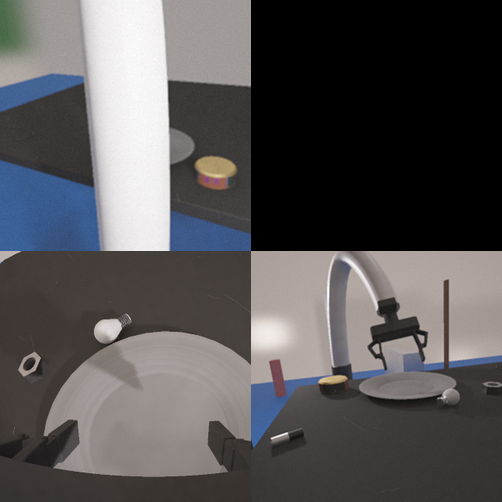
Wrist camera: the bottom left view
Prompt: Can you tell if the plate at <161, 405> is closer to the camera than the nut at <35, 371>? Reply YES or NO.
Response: YES

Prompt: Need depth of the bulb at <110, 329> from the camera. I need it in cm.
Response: About 26.9 centimeters

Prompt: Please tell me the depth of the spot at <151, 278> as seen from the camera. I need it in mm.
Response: About 357 millimeters

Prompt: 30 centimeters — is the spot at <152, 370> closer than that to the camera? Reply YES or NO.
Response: YES

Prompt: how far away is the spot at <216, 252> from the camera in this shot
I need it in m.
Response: About 0.362 meters

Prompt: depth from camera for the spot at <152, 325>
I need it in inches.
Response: About 11.5 inches

